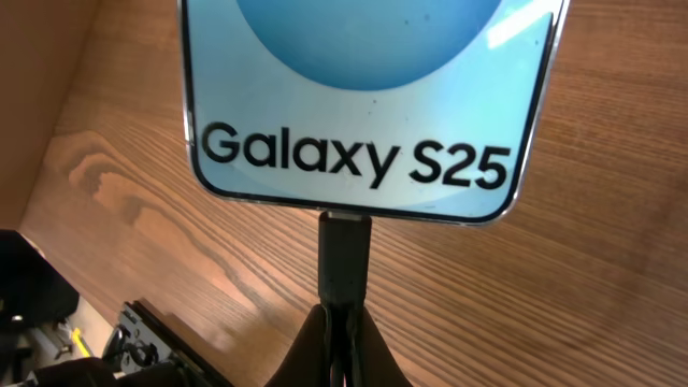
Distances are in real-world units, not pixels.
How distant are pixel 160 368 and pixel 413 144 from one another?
0.430 m

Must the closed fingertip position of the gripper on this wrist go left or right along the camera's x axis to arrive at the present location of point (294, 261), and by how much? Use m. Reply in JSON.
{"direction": "left", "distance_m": 0.049}

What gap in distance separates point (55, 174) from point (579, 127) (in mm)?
800

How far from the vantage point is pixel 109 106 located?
1.924ft

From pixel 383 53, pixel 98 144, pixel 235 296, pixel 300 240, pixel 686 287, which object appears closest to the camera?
pixel 383 53

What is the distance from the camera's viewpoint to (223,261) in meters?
0.419

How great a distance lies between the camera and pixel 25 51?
59.2cm

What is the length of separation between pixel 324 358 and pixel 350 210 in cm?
2.9

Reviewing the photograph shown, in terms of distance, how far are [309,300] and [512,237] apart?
0.202 meters

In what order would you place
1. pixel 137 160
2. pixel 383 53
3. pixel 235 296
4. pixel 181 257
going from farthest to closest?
pixel 137 160
pixel 181 257
pixel 235 296
pixel 383 53

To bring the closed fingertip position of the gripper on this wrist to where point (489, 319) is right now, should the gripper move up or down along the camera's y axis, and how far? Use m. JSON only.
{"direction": "down", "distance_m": 0.068}

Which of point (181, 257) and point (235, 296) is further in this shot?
point (181, 257)

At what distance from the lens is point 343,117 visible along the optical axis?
0.062m

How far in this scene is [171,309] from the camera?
17.61 inches

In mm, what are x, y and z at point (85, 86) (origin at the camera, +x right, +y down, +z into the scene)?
(-468, -195, 634)

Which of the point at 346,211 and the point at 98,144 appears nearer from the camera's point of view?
the point at 346,211

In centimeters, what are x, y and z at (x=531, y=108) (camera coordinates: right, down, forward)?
(3.3, -1.4, 5.9)

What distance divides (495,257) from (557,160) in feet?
0.300

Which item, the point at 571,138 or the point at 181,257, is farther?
the point at 181,257

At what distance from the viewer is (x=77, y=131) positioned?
2.037ft

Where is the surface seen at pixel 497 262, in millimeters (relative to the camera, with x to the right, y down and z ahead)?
(128, 57, 284)

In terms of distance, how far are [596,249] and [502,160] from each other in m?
0.255

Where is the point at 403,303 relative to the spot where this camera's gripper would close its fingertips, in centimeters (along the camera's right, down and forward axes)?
(5.7, 6.5, 21.9)

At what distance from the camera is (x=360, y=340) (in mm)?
71

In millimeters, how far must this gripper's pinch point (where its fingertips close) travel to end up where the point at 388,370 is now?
36

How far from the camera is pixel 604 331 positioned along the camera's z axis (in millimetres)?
246

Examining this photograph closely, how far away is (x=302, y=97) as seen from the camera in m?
0.062
